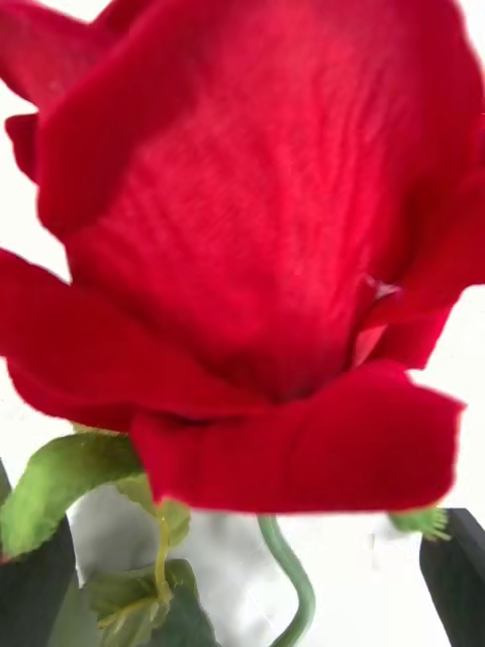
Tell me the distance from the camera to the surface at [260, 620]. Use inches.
4 inches
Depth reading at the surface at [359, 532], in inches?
4 inches
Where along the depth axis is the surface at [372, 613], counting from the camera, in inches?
4 inches
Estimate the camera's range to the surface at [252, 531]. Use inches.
4 inches
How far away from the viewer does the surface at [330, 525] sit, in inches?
4 inches
